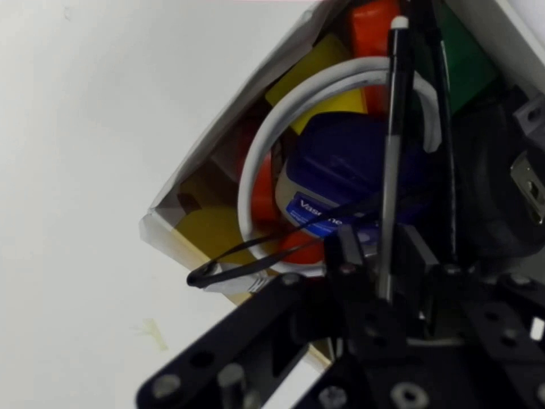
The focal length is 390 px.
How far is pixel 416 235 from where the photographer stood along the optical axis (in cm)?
14.7

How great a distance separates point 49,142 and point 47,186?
0.036 metres

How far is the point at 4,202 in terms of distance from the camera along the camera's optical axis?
0.330 metres

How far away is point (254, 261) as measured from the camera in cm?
18.5

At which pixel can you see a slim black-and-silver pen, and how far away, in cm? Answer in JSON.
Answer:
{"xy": [393, 153], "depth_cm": 15.0}

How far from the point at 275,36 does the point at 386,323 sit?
0.212m

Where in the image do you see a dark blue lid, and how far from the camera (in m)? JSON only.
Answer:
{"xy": [340, 148], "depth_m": 0.171}

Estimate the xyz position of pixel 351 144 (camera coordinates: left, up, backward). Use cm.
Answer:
(-3.6, 2.7, -17.2)

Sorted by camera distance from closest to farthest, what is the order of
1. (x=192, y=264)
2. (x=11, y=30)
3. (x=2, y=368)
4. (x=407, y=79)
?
(x=407, y=79)
(x=192, y=264)
(x=11, y=30)
(x=2, y=368)

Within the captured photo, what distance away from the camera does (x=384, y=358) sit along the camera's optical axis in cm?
8.0

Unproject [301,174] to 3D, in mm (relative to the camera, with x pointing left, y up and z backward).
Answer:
(-14, 14, -180)

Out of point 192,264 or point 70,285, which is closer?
point 192,264

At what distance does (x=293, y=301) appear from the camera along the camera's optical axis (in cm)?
11.0

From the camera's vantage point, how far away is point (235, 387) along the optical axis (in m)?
0.084

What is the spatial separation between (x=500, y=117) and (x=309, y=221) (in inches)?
4.10

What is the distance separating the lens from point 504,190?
0.170 m

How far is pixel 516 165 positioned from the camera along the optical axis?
0.174 meters

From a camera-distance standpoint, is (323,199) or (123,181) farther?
(123,181)

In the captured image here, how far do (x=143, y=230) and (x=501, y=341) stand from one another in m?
0.172
